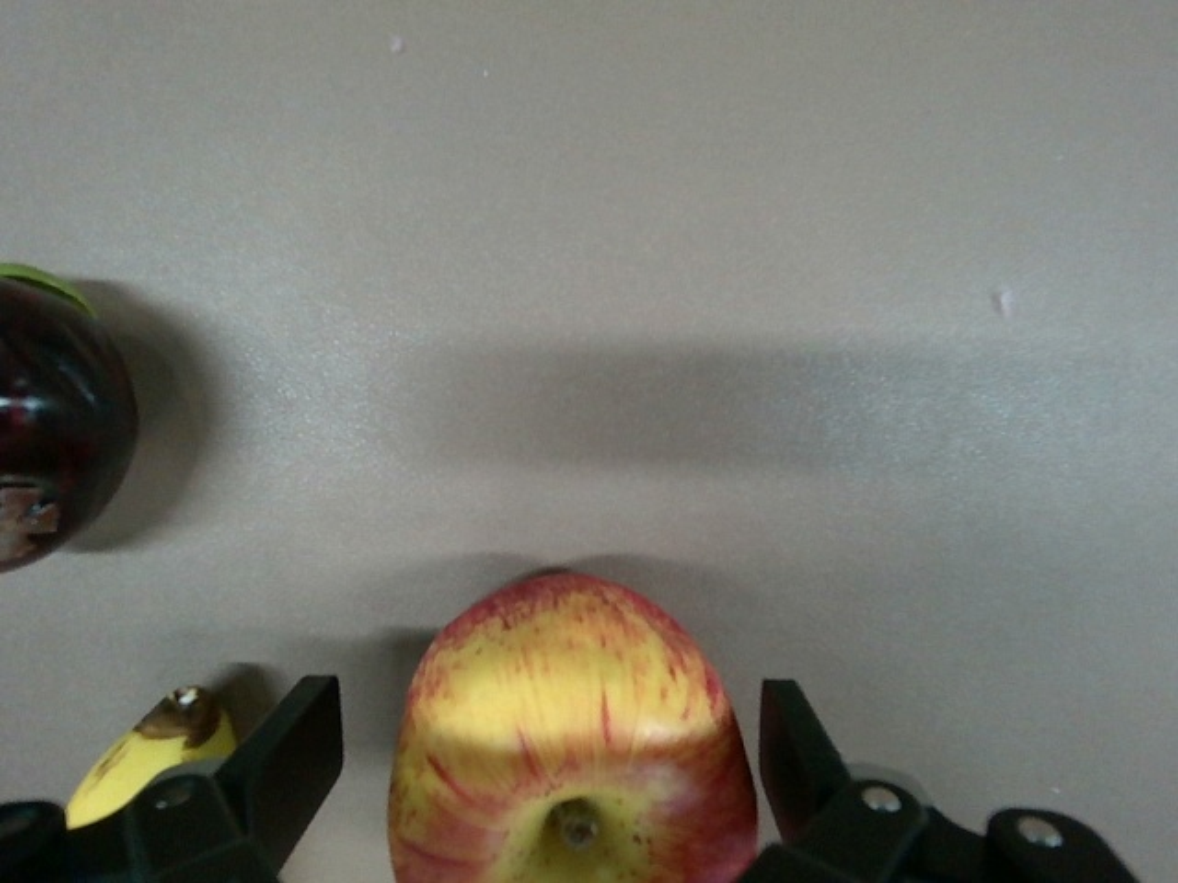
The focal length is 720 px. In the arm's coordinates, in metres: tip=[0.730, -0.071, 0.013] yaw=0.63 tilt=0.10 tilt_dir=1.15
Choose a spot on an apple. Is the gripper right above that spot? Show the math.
Apple: pixel (573, 736)
Going straight down, the gripper lands at: (550, 718)
Offset right in the picture ≈ 0.003 m
Offset up in the picture ≈ 0.018 m, after correcting for the viewing angle (in raw pixels, the point is below the landing spot)
Picture right, in the arm's axes = (cos(yaw), sin(yaw)) = (cos(0.63), sin(0.63)) = (0.808, 0.589)
Picture up, in the arm's axes = (-sin(yaw), cos(yaw)) = (-0.589, 0.808)
Move = offset right * picture right + offset up * picture up = 0.003 * (0.808, 0.589) + 0.018 * (-0.589, 0.808) = (-0.008, 0.016) m
Target = tip + move = (0.730, -0.071) + (-0.008, 0.016) = (0.722, -0.055) m
Length of the move = sqrt((-0.008)^2 + 0.016^2) = 0.018 m
Lined up (within 0.02 m)? 0.018 < 0.02, so yes
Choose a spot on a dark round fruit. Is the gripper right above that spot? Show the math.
Dark round fruit: pixel (46, 442)
Going straight down, the gripper lands at: (550, 718)
Offset right in the picture ≈ -0.091 m
Offset up in the picture ≈ 0.067 m
Picture right, in the arm's axes = (cos(yaw), sin(yaw)) = (cos(0.63), sin(0.63)) = (0.808, 0.589)
Picture up, in the arm's axes = (-sin(yaw), cos(yaw)) = (-0.589, 0.808)
Move = offset right * picture right + offset up * picture up = -0.091 * (0.808, 0.589) + 0.067 * (-0.589, 0.808) = (-0.113, 0.001) m
Target = tip + move = (0.730, -0.071) + (-0.113, 0.001) = (0.617, -0.070) m
Length of the move = sqrt((-0.113)^2 + 0.001^2) = 0.113 m
Lined up (within 0.02 m)? 0.113 >= 0.02, so no
